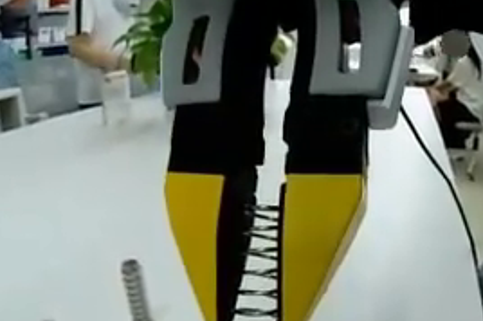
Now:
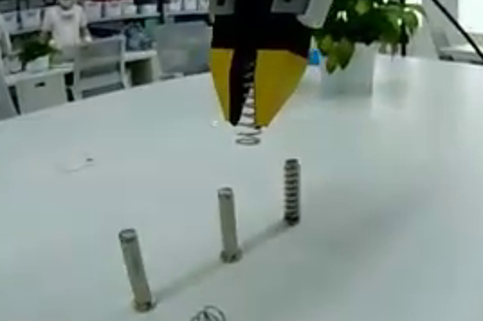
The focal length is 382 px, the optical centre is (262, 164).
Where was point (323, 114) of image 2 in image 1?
hidden
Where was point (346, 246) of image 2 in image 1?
out of view
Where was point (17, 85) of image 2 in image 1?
out of view
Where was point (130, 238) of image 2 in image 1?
out of view
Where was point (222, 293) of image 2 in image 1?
out of view
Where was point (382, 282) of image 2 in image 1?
out of view
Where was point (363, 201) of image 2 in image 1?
hidden
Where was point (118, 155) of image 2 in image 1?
out of view
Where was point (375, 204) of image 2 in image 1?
hidden
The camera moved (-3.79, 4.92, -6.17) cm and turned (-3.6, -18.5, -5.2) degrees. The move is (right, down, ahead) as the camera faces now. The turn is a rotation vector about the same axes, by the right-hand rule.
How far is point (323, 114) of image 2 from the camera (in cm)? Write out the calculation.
In image 1: hidden, so can't triangulate
Depth ≈ 72.4 cm
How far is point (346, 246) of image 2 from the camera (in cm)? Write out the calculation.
In image 1: out of view, so can't triangulate
Depth ≈ 30.2 cm
